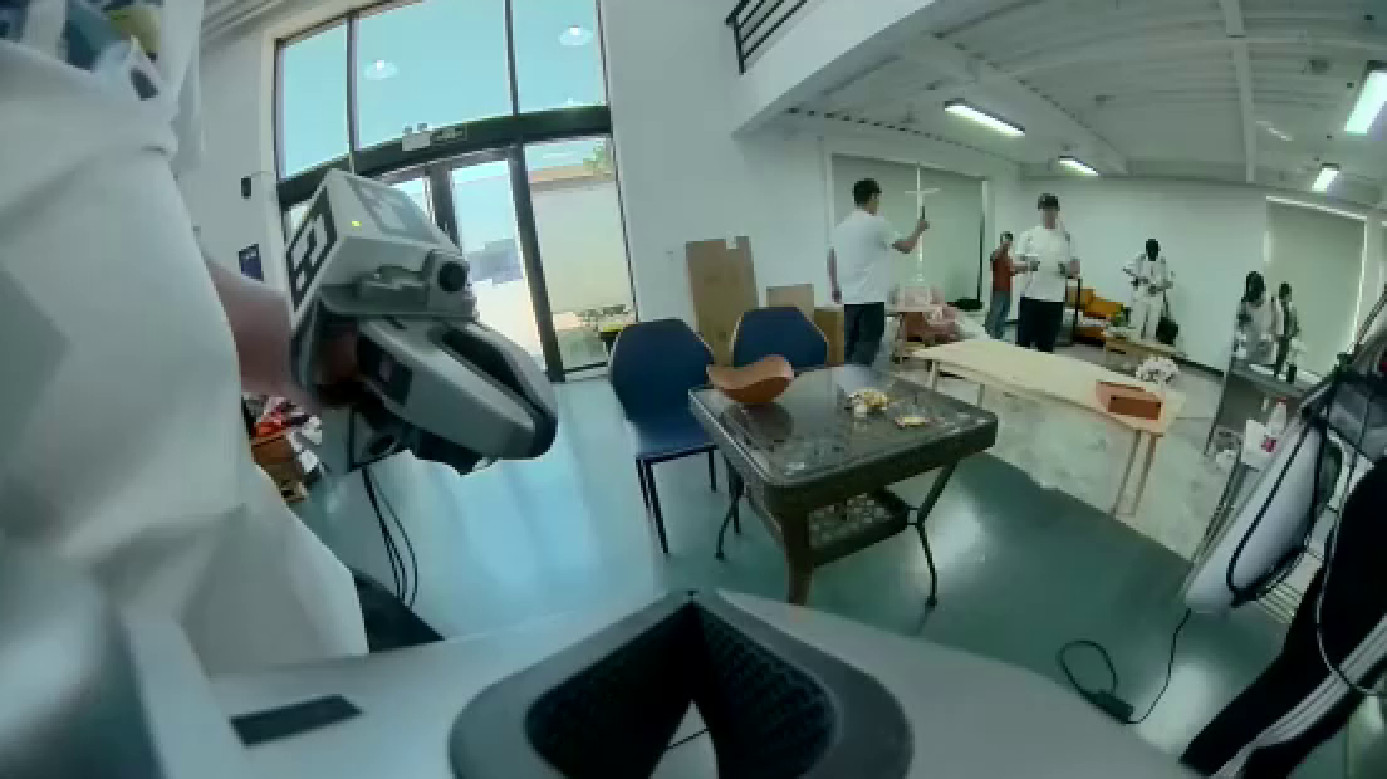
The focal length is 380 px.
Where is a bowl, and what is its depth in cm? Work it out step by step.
Pixel: (757, 383)
Endpoints: (717, 388), (791, 375)
Size in the image = sqrt((791 - 717)^2 + (388 - 375)^2) = 75 px
Physical size ≈ 19.3 cm
Distance = focal length * physical size / size in the image = 380 * 19.3 / 75 = 97.8 cm
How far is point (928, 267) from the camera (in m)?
4.88
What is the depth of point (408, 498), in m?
2.07
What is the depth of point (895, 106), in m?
3.16
